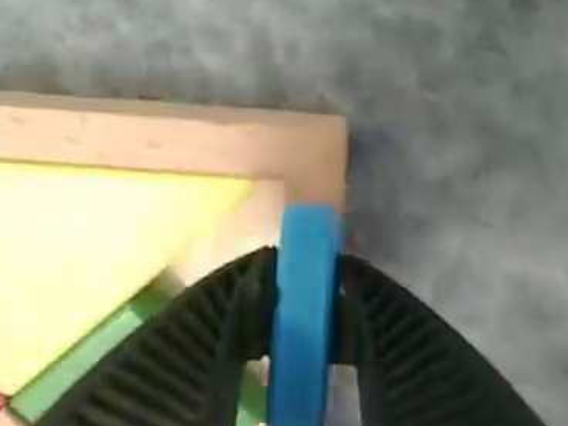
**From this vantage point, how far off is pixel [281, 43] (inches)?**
5 in

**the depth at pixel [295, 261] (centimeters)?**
12 cm

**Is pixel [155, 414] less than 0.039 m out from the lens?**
no

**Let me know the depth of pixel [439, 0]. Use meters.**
0.11 m

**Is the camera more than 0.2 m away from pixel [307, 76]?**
no

